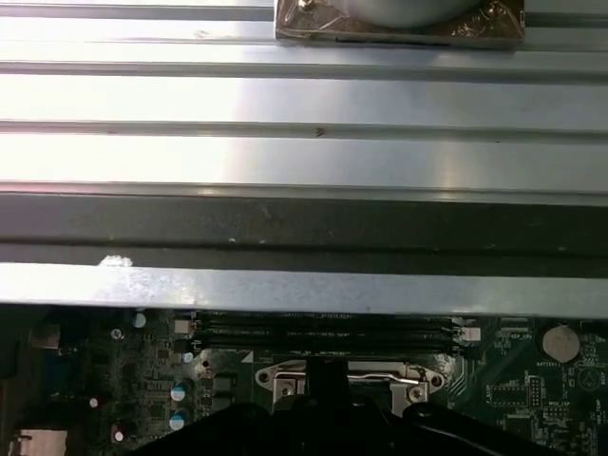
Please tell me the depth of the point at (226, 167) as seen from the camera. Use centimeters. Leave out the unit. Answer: 24.2
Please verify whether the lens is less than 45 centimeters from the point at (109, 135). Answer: yes
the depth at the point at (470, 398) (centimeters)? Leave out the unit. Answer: 20.4
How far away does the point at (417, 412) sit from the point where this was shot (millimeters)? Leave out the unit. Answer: 108
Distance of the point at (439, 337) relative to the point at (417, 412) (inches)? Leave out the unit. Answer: 4.1
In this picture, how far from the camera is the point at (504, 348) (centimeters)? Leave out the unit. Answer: 20.6
